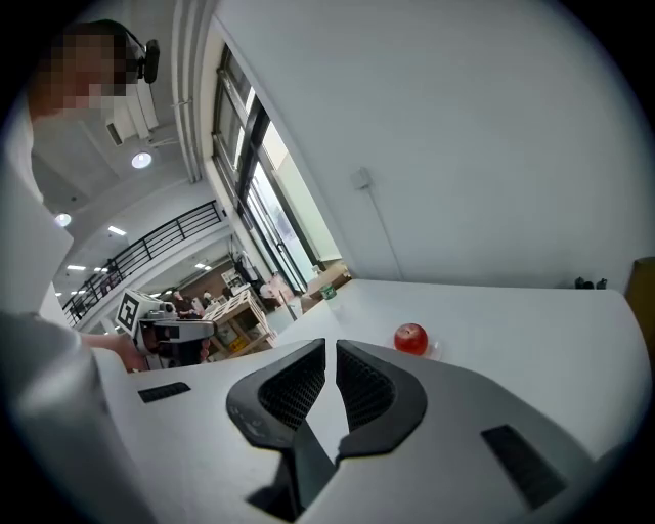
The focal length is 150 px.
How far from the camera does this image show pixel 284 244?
2.320 metres

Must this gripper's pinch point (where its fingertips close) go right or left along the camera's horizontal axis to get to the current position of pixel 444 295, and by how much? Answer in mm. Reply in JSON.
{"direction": "right", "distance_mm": 387}

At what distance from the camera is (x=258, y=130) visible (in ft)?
4.266

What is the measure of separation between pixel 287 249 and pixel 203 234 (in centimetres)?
286.3

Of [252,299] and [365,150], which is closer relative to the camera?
[365,150]

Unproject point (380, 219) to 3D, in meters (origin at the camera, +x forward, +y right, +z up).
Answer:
(0.682, 0.240, 0.199)

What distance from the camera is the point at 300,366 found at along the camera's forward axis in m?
0.080

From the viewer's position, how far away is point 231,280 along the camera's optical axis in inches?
175.53

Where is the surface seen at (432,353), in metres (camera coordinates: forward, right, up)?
(0.288, 0.241, -0.211)

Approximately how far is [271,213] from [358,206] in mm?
1767

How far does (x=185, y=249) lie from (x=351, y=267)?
4404 mm

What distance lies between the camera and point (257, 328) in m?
1.042

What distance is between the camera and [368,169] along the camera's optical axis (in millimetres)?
594

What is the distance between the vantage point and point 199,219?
3397 millimetres

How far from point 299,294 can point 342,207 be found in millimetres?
2541

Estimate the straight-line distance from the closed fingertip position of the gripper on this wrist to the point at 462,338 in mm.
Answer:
383

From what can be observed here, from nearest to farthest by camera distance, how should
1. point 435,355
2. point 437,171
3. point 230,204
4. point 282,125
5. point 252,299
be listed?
point 435,355, point 437,171, point 282,125, point 252,299, point 230,204

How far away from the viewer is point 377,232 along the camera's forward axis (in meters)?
0.732

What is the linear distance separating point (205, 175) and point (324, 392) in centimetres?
535.1

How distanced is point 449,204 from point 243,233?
3.798 m

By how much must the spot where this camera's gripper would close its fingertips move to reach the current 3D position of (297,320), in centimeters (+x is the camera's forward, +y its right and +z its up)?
(66.5, -15.5, -25.3)

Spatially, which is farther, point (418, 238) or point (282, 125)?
point (282, 125)

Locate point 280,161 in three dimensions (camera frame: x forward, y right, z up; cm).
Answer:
(147.6, -51.6, 110.7)

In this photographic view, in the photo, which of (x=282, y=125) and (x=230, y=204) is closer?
(x=282, y=125)

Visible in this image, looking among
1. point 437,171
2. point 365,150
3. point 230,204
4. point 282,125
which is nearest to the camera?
point 437,171

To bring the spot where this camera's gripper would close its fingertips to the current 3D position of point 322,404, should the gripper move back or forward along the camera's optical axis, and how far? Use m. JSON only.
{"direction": "forward", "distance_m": 0.188}

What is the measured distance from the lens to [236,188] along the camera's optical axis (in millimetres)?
2439
